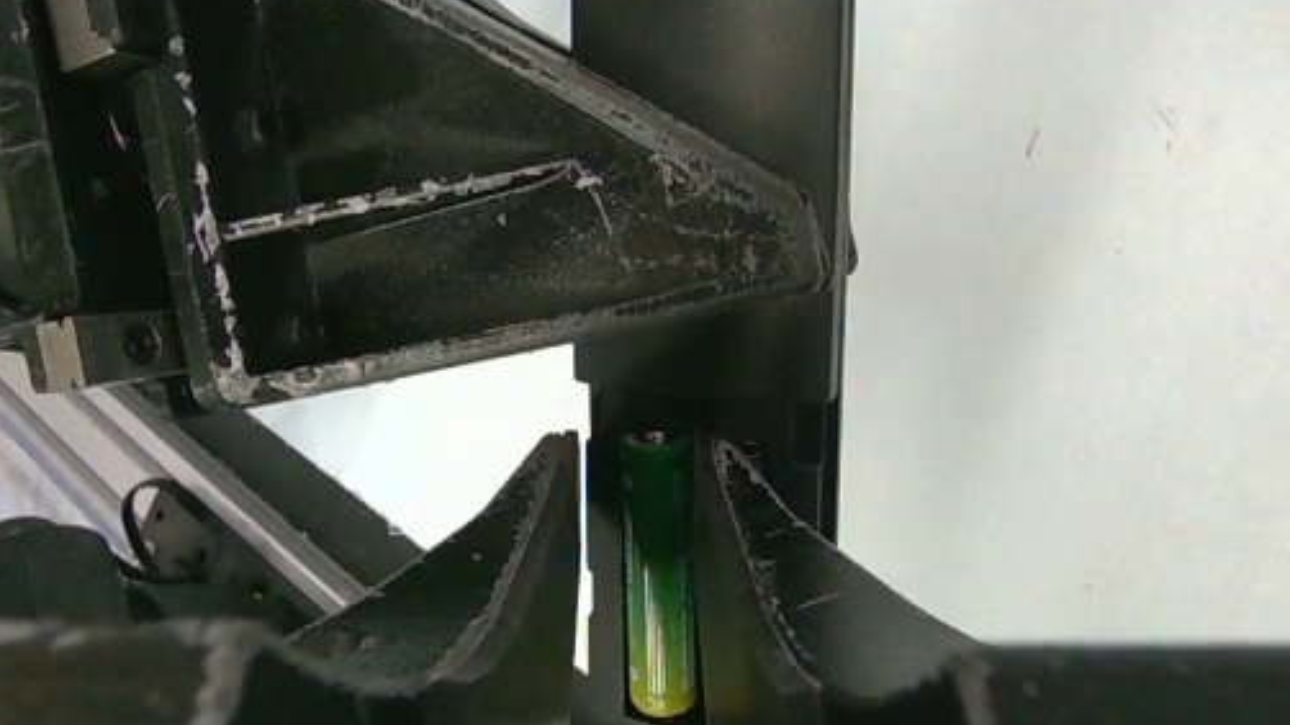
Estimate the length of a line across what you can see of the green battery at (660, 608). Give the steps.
Physical size ≈ 4.3 cm
Opposite edges: (655, 432), (664, 722)
Size in pixels = √((664 − 655)² + (722 − 432)²) = 290 px
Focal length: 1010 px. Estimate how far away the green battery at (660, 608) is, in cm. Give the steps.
Distance from the camera = focal length × physical size ÷ size in pixels = 1010 × 4.3 ÷ 290 = 15.0 cm
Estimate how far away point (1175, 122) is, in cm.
30.4
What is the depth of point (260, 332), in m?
0.140
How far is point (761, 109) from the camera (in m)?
0.134
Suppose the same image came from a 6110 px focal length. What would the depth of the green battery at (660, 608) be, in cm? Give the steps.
Distance from the camera = focal length × physical size ÷ size in pixels = 6110 × 4.3 ÷ 290 = 90.6 cm
